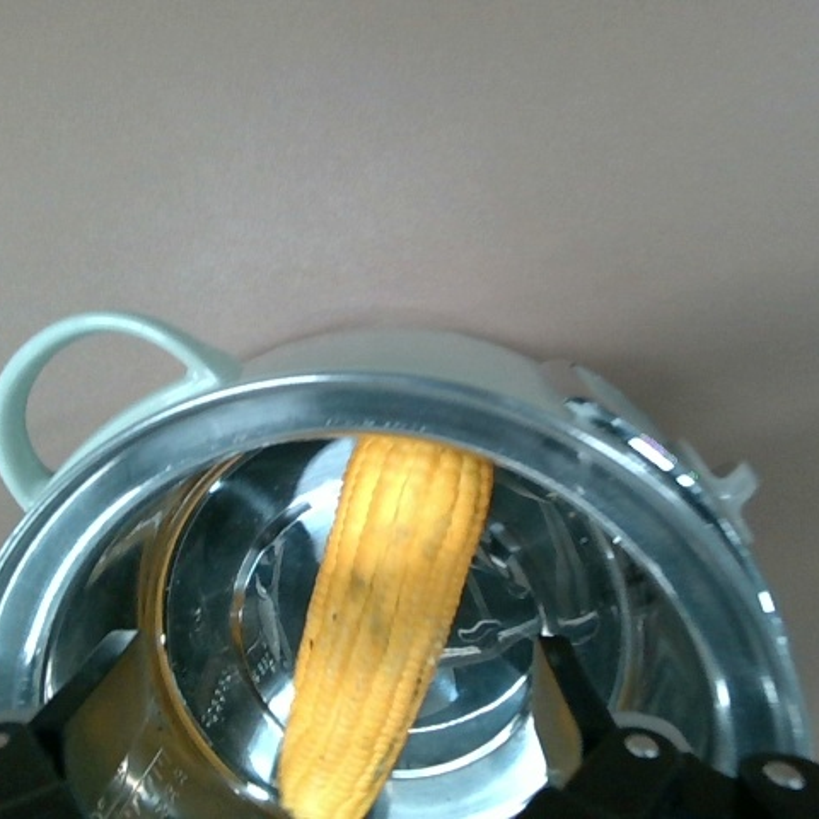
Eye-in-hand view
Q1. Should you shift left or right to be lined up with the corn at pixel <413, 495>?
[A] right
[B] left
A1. A

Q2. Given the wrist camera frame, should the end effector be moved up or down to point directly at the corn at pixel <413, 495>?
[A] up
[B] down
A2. A

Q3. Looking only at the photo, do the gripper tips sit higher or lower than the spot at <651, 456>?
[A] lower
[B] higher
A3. A

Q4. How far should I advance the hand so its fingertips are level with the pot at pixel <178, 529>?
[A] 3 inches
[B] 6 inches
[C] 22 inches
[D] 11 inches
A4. A

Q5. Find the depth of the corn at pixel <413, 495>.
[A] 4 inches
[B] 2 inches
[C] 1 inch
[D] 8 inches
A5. D

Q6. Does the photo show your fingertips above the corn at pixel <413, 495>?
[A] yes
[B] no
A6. B

